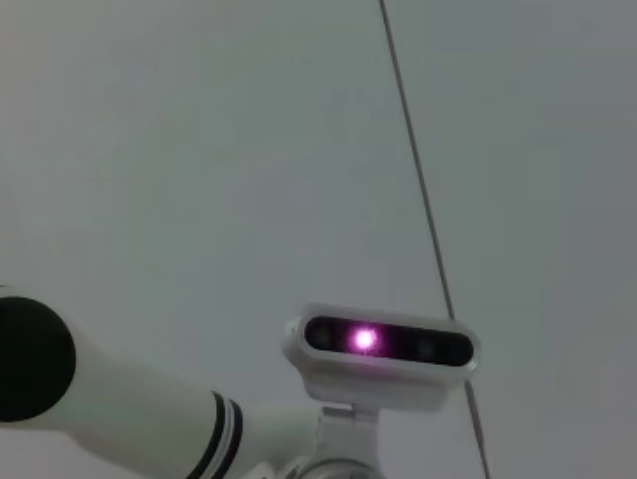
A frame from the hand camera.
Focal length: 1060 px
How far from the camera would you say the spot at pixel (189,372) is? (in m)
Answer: Approximately 0.810 metres.
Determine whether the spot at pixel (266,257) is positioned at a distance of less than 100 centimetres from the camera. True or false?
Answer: true
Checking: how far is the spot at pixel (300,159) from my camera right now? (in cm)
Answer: Roughly 82.2 centimetres from the viewpoint.
